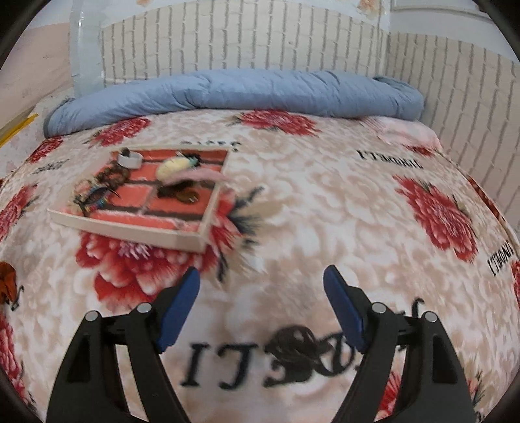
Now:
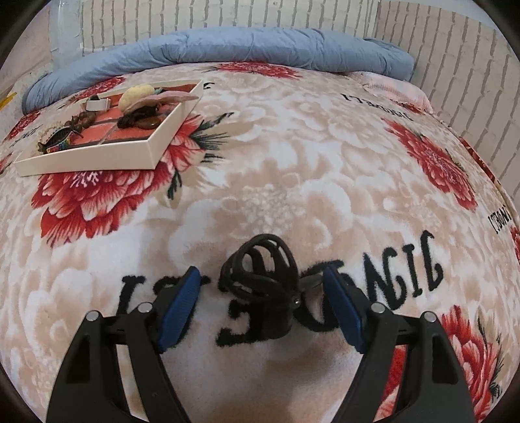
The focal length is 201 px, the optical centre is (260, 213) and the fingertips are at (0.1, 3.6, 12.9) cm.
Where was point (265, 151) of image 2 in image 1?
[294, 237]
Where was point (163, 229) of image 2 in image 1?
[219, 309]
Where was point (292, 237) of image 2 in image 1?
[314, 315]
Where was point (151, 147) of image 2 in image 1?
[202, 240]
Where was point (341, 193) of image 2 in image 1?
[351, 274]
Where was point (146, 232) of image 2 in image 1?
[206, 310]
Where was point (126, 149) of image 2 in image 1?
[179, 238]
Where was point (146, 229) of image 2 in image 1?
[206, 307]
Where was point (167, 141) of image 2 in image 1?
[210, 224]
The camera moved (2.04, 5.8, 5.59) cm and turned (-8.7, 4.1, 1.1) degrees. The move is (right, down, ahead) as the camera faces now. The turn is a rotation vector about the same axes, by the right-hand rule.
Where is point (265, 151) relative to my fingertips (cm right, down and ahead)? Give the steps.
Match in image 1: (294, 237)
Lens distortion: small
Without the rotation = (294, 237) rotated by (8.7, -4.1, -1.1) degrees = (279, 206)
Disparity in y = 206 - 151 = 55 px
Pixels from centre = 206 - 213 = -7 px
Depth = (focal length * move down - pixels from centre * move ahead) / disparity = (201 * 5.8 - (-7) * 5.59) / 55 = (1165.8 - (-39.13)) / 55 = 1204.93 / 55 = 21.9 cm
Right of the camera ~ 0.6 cm
Down from the camera ~ -7.0 cm
Offset = (right, down, depth) - fingertips = (0.6, -7.0, 21.9) - (0.1, 3.6, 12.9) = (0.5, -10.6, 9.0) cm
Would closing now pinch that exact spot? no
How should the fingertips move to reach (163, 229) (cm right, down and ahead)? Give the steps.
Match in image 1: (219, 309)
Lens distortion: too large to triangulate
Depth by eye ~ 14.2 cm
Right of the camera ~ -7.5 cm
Down from the camera ~ 1.3 cm
Offset = (right, down, depth) - fingertips = (-7.5, 1.3, 14.2) - (0.1, 3.6, 12.9) = (-7.6, -2.3, 1.3) cm
Would closing now pinch that exact spot? no
